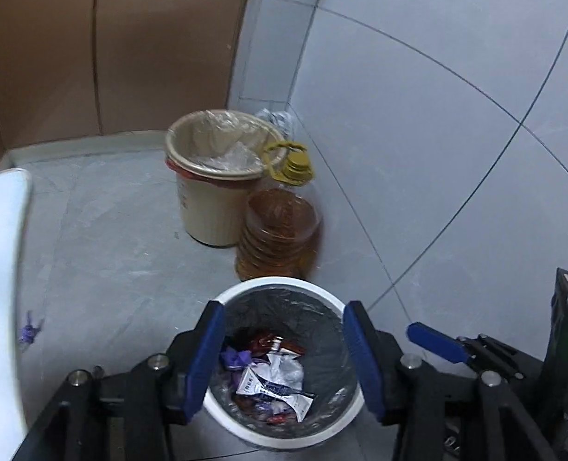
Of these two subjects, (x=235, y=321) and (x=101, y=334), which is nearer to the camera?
(x=235, y=321)

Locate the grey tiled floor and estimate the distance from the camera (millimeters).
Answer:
(113, 217), 722 millimeters

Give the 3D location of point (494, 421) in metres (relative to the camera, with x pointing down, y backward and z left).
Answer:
(0.050, -0.046, -0.054)

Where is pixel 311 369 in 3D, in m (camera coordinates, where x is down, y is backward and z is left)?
(0.242, -0.456, -0.048)

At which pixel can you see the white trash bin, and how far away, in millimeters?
[286,440], 266 millimeters

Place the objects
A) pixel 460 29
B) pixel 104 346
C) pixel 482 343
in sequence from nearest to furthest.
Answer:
1. pixel 482 343
2. pixel 460 29
3. pixel 104 346

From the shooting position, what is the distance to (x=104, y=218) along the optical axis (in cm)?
71.0

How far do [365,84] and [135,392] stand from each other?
1.669 feet

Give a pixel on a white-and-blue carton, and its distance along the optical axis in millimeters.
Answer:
[273, 388], 442 millimeters

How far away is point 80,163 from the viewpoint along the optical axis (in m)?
0.821

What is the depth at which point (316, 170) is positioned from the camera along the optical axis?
24.93 inches

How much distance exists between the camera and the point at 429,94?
308 mm

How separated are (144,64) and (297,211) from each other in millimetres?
658

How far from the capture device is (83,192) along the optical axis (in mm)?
749

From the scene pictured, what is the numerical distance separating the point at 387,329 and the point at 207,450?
41.9 cm

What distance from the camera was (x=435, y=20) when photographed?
0.853 feet

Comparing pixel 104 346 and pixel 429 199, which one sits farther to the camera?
pixel 104 346

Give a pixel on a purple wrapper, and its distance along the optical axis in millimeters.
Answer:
(234,358), 459 millimeters

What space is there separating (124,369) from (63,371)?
156 mm

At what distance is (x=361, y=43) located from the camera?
1.380ft

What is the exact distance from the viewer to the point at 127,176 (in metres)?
0.836
